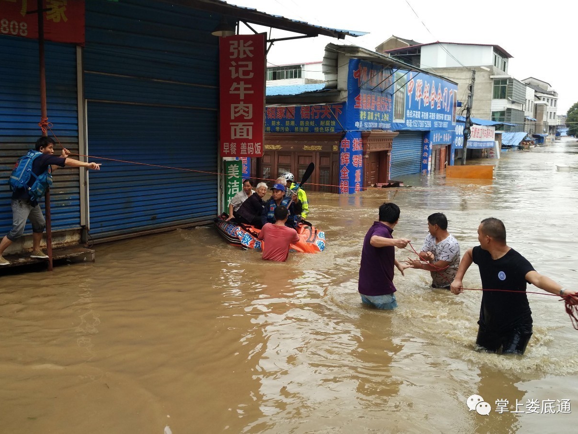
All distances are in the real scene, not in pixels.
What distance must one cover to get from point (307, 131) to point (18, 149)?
1434cm

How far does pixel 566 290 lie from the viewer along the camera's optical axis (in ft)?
13.7

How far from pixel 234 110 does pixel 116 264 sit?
181 inches

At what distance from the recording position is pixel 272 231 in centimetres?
882

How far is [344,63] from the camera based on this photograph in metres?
19.8

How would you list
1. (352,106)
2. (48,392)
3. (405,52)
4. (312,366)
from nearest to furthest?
(48,392) < (312,366) < (352,106) < (405,52)

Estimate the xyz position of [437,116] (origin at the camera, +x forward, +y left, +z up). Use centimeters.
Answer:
(3213, -929, 628)

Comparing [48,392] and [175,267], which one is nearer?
[48,392]

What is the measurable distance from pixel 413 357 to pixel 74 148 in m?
6.73

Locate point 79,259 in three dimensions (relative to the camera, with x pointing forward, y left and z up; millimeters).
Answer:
(8440, 3461, -700)

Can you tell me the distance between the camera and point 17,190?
23.4ft

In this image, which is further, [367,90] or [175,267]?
[367,90]

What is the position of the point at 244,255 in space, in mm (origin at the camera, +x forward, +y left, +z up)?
(9476, 819, -712)

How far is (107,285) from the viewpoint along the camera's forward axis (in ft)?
23.8

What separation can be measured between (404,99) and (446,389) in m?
23.0

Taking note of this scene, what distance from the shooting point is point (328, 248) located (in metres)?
10.6

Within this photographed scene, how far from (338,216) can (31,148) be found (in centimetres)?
910

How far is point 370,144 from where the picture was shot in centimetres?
2163

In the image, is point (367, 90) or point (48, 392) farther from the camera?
point (367, 90)

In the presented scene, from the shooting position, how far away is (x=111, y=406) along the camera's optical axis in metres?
4.07

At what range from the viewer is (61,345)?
519 centimetres

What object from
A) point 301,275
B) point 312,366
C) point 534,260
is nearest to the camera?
point 312,366

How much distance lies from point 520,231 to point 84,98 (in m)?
10.7
